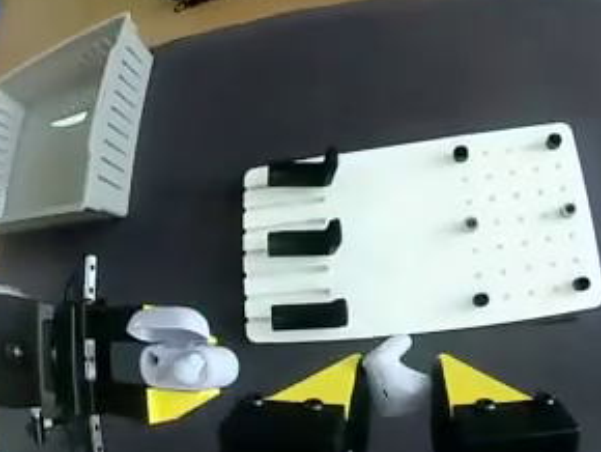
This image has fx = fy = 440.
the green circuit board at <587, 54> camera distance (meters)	not in the image
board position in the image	<481, 239>
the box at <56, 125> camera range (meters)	0.58
